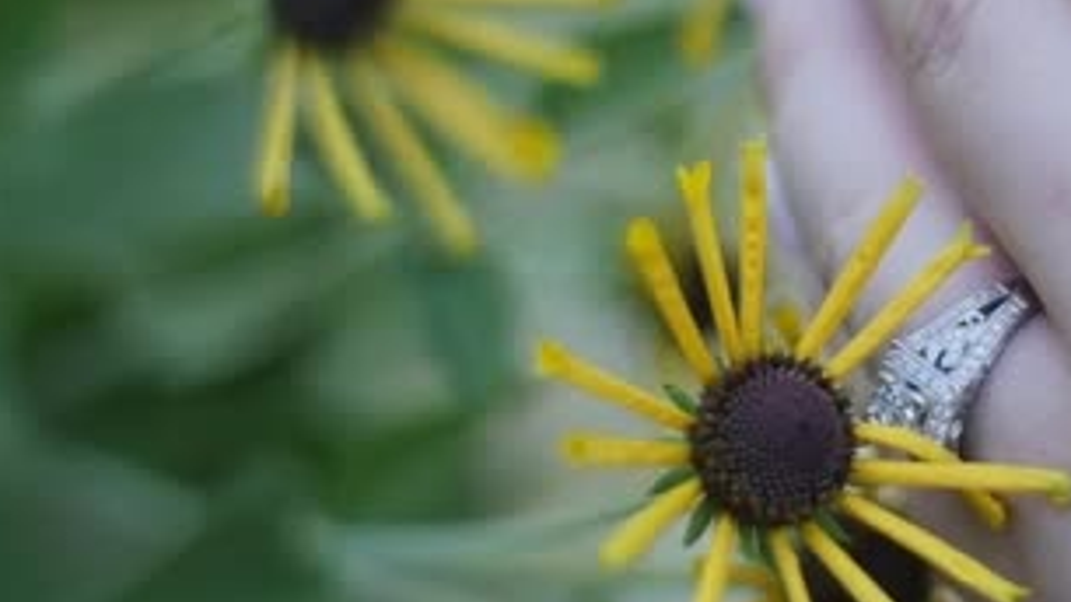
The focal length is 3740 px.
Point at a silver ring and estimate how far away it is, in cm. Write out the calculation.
Position in the image: (950, 362)
Edge pixels: (887, 425), (1023, 281)
Span in the image = √((1023 − 887)² + (425 − 281)²) = 198 px
Real span ≈ 1.9 cm
Depth = focal length × real span ÷ span in the image = 3740 × 1.9 ÷ 198 = 35.9 cm
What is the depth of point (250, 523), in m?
0.429
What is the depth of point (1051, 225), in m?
0.360
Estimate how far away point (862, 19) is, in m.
0.409
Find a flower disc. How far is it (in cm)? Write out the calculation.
Position in the image: (771, 442)
Edge pixels: (771, 358), (775, 526)
Span in the image = √((775 − 771)² + (526 − 358)²) = 168 px
Real span ≈ 1.6 cm
Depth = focal length × real span ÷ span in the image = 3740 × 1.6 ÷ 168 = 35.6 cm
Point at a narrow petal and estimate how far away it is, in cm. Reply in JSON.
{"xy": [967, 477], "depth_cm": 34.7}
